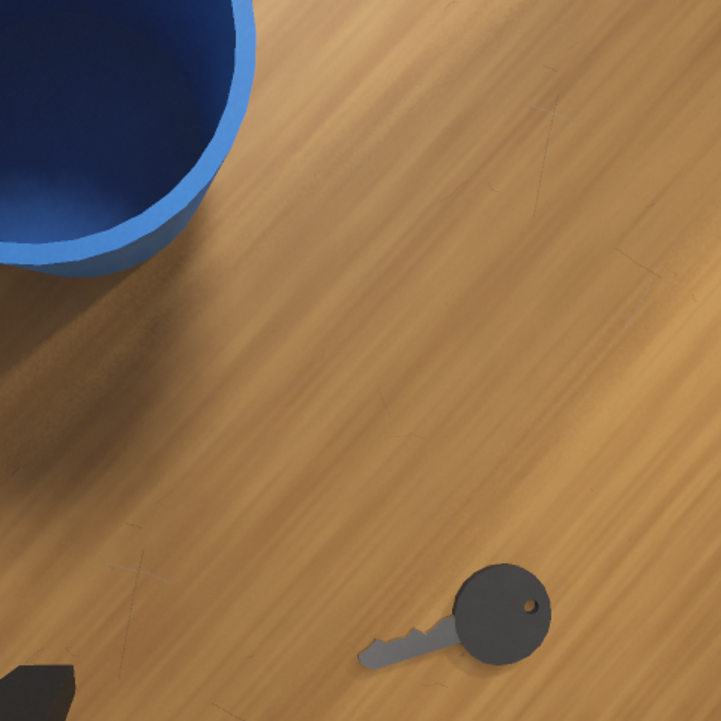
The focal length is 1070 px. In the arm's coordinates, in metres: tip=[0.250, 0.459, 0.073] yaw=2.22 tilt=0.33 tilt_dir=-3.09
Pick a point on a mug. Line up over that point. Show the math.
Mug: pixel (0, 149)
Where the gripper would land: (280, 462)
Error right in the picture: about -0.066 m
Error up in the picture: about 0.078 m
Picture right, in the arm's axes = (cos(yaw), sin(yaw)) = (cos(2.22), sin(2.22)) = (-0.605, 0.797)
Picture up, in the arm's axes = (-sin(yaw), cos(yaw)) = (-0.797, -0.605)
Move = error right * picture right + error up * picture up = -0.066 * (-0.605, 0.797) + 0.078 * (-0.797, -0.605) = (-0.022, -0.100) m
New position = tip + move = (0.250, 0.459) + (-0.022, -0.100) = (0.228, 0.359) m
Length of the move = sqrt((-0.022)^2 + (-0.100)^2) = 0.102 m
Lined up before the move (within 0.02 m)? 0.102 >= 0.02, so no
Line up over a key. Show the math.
Key: pixel (478, 621)
Where the gripper would land: (280, 462)
Error right in the picture: about 0.052 m
Error up in the picture: about -0.043 m
Picture right, in the arm's axes = (cos(yaw), sin(yaw)) = (cos(2.22), sin(2.22)) = (-0.605, 0.797)
Picture up, in the arm's axes = (-sin(yaw), cos(yaw)) = (-0.797, -0.605)
Move = error right * picture right + error up * picture up = 0.052 * (-0.605, 0.797) + (-0.043) * (-0.797, -0.605) = (0.003, 0.067) m
New position = tip + move = (0.250, 0.459) + (0.003, 0.067) = (0.253, 0.526) m
Length of the move = sqrt(0.003^2 + 0.067^2) = 0.067 m
Lined up before the move (within 0.02 m)? 0.067 >= 0.02, so no
